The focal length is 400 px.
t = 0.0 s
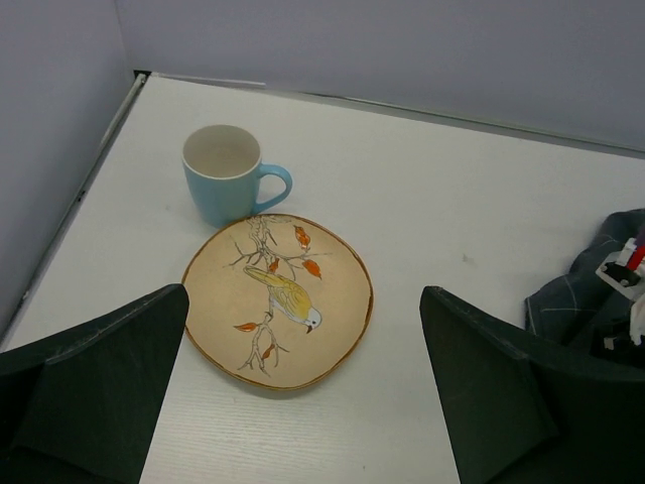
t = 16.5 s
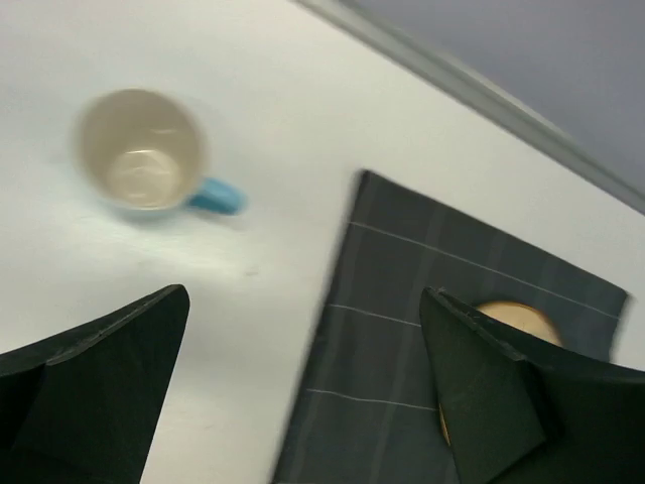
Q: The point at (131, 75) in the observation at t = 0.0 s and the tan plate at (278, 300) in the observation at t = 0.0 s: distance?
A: The distance is about 49.0 centimeters.
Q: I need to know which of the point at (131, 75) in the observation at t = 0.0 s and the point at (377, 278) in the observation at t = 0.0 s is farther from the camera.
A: The point at (131, 75) in the observation at t = 0.0 s is the more distant one.
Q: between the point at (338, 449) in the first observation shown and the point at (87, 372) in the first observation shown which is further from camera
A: That would be the point at (338, 449) in the first observation shown.
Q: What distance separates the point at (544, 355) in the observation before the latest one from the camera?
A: Looks like 8.0 centimeters.
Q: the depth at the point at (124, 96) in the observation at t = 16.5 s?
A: About 25.2 centimeters.
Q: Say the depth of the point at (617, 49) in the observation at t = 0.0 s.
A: Around 54.9 centimeters.
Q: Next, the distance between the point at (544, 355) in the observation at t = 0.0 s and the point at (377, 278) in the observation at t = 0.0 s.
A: Roughly 37.9 centimeters.
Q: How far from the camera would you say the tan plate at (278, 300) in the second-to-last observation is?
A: 42.0 centimeters or so.
